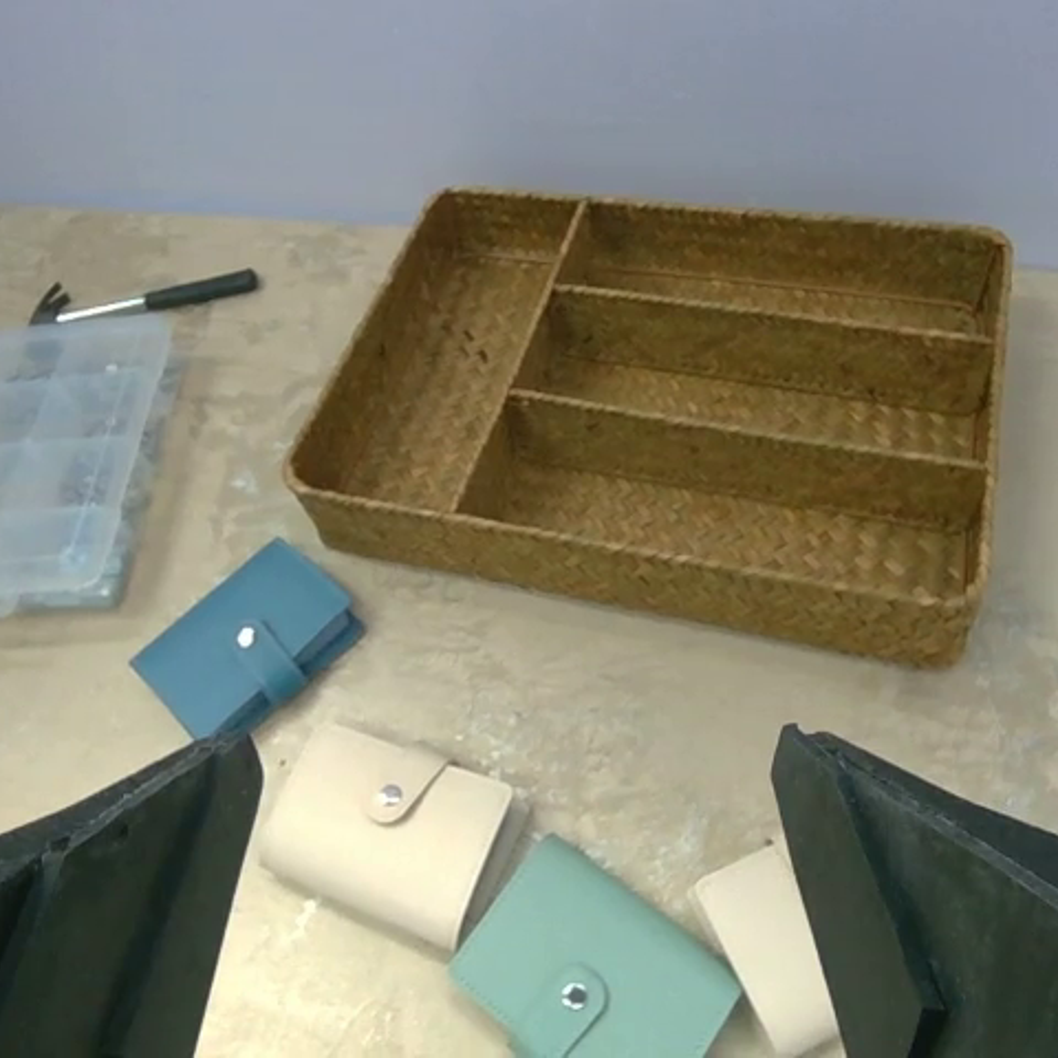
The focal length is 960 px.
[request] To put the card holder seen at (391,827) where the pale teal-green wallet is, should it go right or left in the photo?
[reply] right
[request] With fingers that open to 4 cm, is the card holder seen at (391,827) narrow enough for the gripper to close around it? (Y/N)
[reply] N
